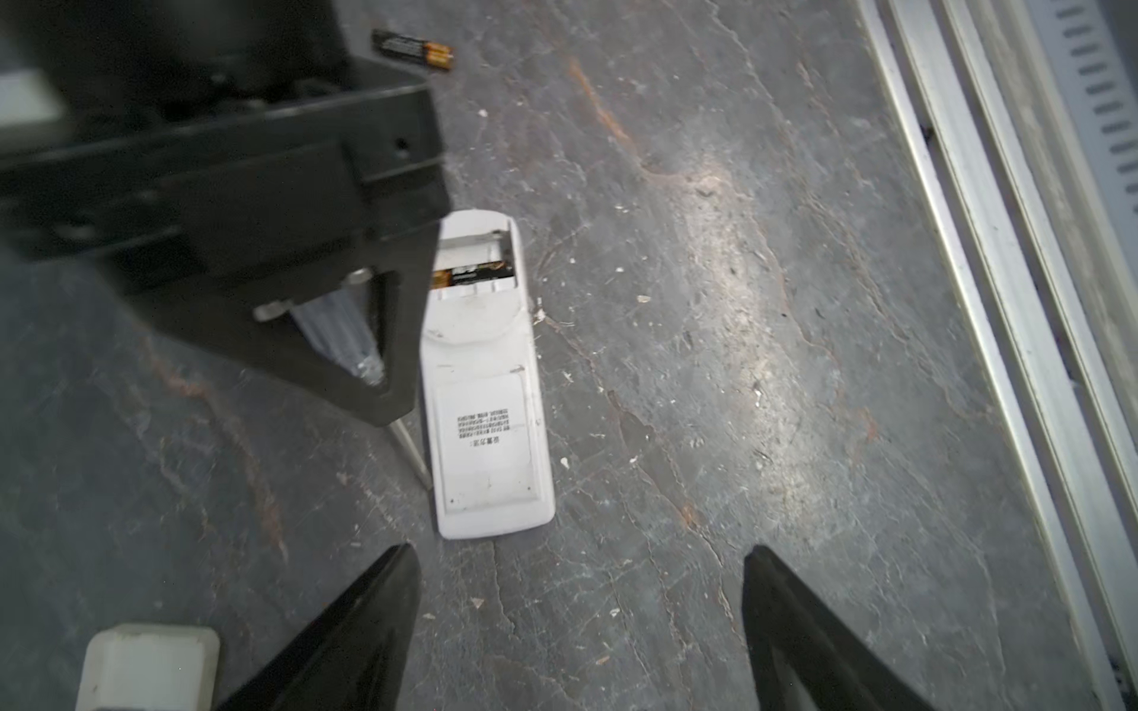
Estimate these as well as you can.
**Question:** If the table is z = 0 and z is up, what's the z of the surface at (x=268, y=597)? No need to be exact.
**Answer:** 0 cm

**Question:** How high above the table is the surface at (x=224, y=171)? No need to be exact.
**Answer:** 15 cm

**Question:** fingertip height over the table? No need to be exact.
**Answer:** 11 cm

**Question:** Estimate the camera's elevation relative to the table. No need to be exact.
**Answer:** 21 cm

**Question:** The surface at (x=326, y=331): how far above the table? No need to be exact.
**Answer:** 8 cm

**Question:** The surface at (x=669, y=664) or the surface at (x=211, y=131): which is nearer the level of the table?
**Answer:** the surface at (x=669, y=664)

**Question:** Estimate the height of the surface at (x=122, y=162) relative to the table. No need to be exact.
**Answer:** 15 cm

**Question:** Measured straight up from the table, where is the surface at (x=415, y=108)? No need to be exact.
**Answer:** 14 cm

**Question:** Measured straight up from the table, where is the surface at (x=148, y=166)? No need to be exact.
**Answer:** 15 cm

